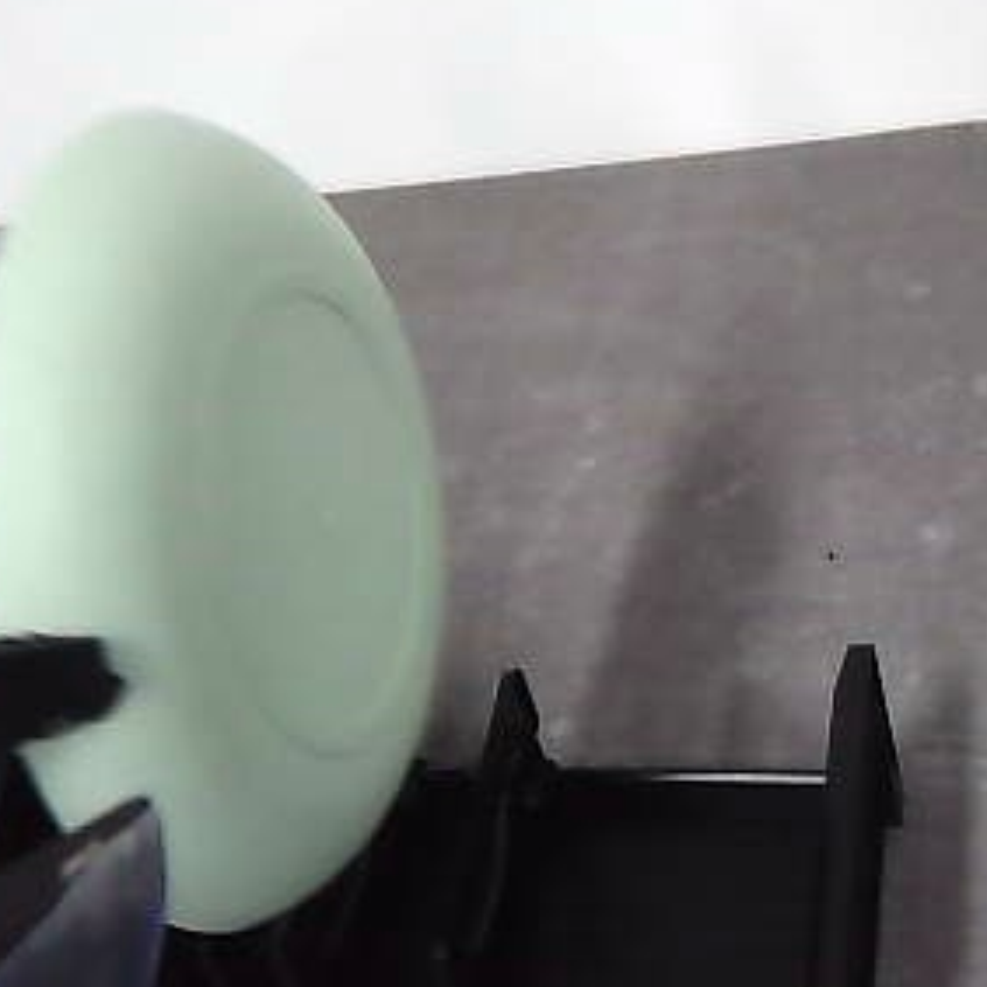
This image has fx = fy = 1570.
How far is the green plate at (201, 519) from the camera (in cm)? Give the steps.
Physical span ≈ 19.8 cm
Opposite edges: (150, 109), (252, 925)
Span in the image = √((252 − 150)² + (925 − 109)²) = 822 px
Distance = focal length × physical span ÷ span in the image = 1570 × 19.8 ÷ 822 = 37.8 cm
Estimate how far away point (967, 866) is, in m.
0.500
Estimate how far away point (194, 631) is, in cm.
35.0
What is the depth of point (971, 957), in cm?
47.9
